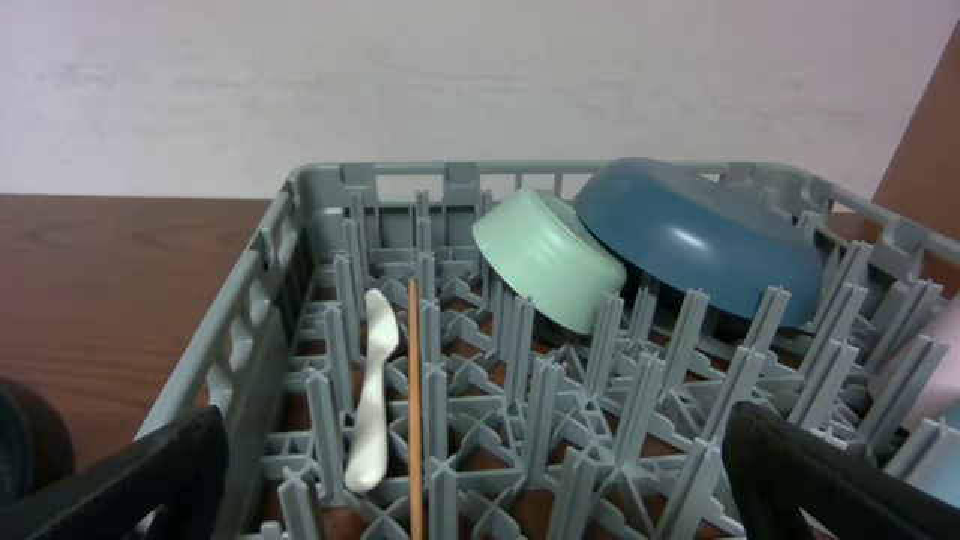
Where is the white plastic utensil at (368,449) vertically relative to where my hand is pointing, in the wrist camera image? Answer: 12.0 cm down.
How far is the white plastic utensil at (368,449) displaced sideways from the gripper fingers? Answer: It's 5.7 cm to the left.
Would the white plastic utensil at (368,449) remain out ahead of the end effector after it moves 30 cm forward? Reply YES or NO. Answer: NO.
